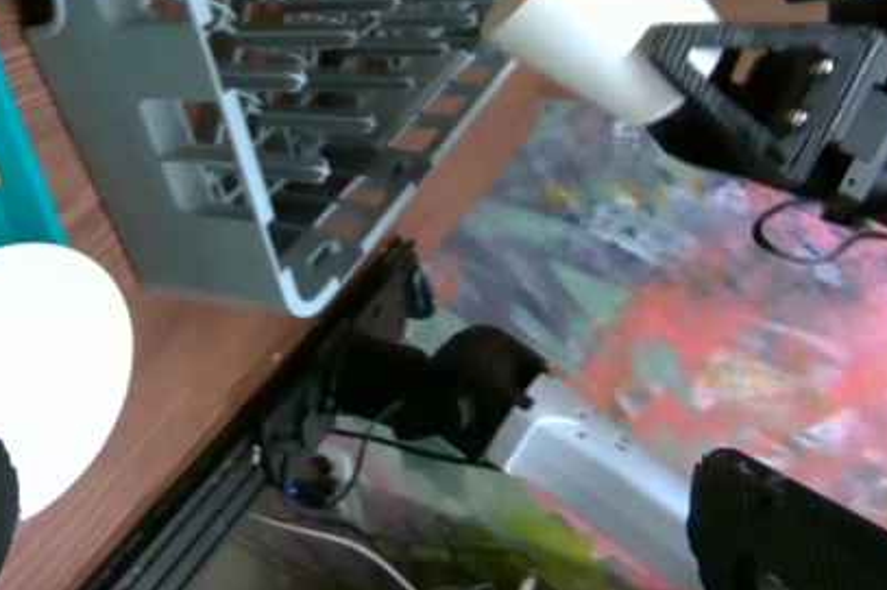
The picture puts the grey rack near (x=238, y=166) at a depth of 12.1 inches.
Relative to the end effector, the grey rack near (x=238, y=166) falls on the left.
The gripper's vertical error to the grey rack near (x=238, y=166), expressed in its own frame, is 1.6 inches down.
